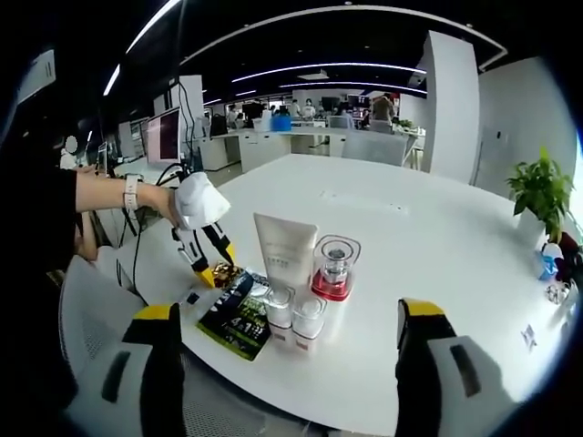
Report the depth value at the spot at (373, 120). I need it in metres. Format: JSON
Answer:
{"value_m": 3.07}
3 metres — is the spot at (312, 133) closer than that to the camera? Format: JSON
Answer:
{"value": true}
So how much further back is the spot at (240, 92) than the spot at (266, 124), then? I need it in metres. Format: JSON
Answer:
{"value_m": 2.11}
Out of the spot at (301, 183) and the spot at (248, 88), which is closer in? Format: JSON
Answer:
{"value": "spot at (301, 183)"}
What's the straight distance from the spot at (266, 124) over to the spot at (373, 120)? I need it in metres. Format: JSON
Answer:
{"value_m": 2.02}
